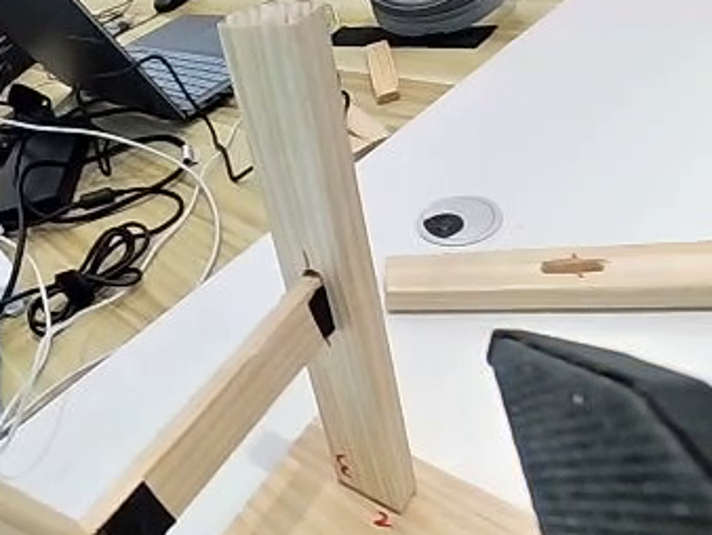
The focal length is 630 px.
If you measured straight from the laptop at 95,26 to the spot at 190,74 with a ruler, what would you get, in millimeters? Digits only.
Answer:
183
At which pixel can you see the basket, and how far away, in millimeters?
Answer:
No basket in view
